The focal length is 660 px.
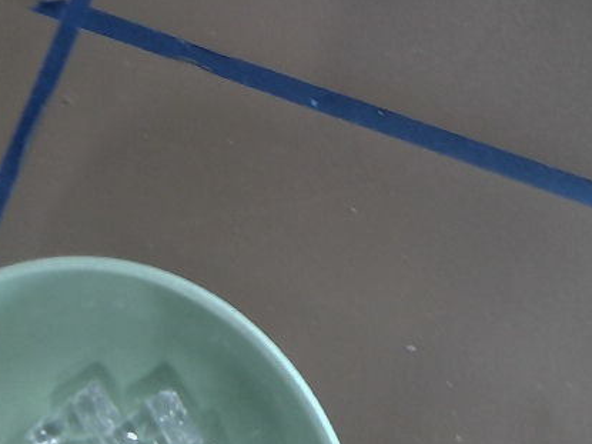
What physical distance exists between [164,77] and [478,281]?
0.515 ft

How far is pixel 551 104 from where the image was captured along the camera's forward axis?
10.51 inches

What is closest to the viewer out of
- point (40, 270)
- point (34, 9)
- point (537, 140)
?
point (40, 270)

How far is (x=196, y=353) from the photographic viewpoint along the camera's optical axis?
21.7cm

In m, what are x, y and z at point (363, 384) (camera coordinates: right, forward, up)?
(0.027, 0.271, -0.066)

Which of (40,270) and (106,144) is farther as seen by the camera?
(106,144)

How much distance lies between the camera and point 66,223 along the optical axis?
0.28m

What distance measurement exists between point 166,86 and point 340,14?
8.0 cm

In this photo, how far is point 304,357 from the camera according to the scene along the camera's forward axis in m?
0.27

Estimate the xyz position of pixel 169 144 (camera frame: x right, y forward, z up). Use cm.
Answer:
(-5.4, 28.1, 3.3)

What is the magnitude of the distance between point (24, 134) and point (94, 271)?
125 millimetres

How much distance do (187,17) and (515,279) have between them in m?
0.18

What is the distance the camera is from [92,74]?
285 mm

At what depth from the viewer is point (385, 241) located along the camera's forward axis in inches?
10.70

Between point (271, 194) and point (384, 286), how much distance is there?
60mm

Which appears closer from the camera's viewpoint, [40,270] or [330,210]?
[40,270]

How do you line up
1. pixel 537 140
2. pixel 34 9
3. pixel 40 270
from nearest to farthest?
pixel 40 270 → pixel 537 140 → pixel 34 9

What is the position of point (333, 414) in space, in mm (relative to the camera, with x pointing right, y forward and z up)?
(15, 272, -78)

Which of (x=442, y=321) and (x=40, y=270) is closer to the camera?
(x=40, y=270)

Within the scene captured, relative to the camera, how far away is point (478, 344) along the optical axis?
0.879 ft

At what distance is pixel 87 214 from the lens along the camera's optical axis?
283 millimetres

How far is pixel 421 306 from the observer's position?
27.0 cm

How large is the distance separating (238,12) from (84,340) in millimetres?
153
